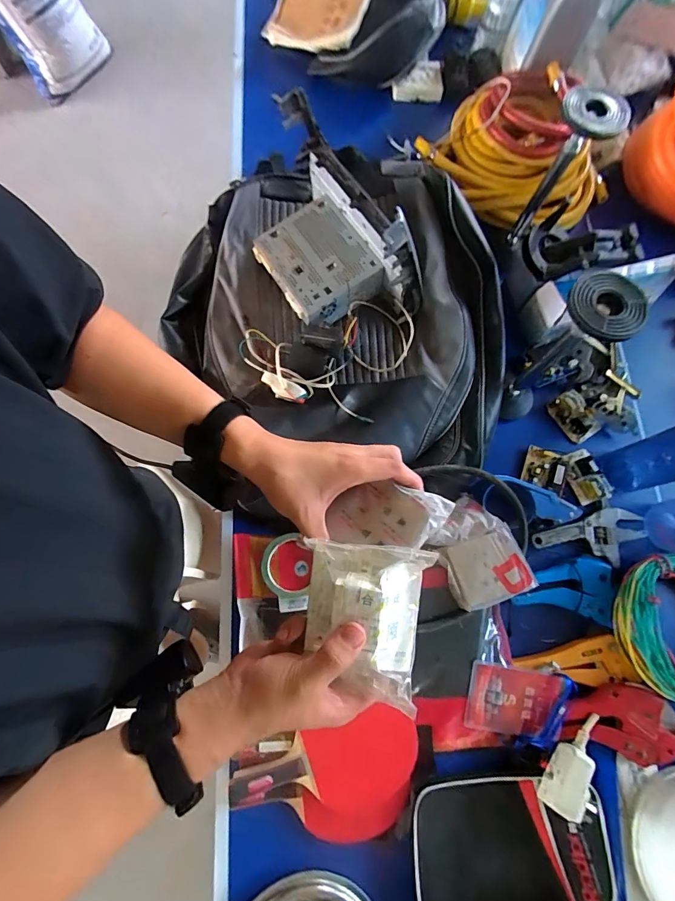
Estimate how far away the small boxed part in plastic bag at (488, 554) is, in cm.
59.6
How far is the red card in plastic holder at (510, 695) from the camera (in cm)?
57.0
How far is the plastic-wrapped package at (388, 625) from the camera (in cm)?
31.5
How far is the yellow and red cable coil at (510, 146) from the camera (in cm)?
81.2
